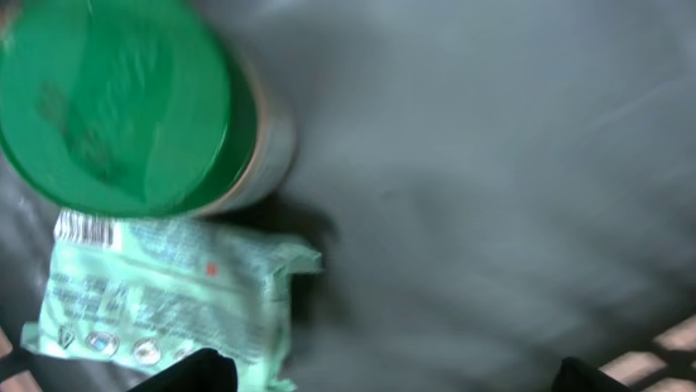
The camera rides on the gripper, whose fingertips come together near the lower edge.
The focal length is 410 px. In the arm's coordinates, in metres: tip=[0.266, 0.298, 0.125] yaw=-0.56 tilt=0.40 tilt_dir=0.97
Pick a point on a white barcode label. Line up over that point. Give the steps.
White barcode label: at (81, 229)
Where the gripper would land: (384, 285)
Gap right in the picture ≈ -0.126 m
Gap up in the picture ≈ 0.028 m
Picture right, in the arm's axes = (cos(yaw), sin(yaw)) = (cos(-0.56), sin(-0.56)) = (0.847, -0.531)
Picture up, in the arm's axes = (-sin(yaw), cos(yaw)) = (0.531, 0.847)
Move = gap right × picture right + gap up × picture up = -0.126 × (0.847, -0.531) + 0.028 × (0.531, 0.847) = (-0.092, 0.091) m
New position = tip + move = (0.266, 0.298) + (-0.092, 0.091) = (0.174, 0.389) m
Length of the move = √((-0.092)² + 0.091²) = 0.129 m
Lined up already (within 0.02 m)? 0.129 ≥ 0.02, so no
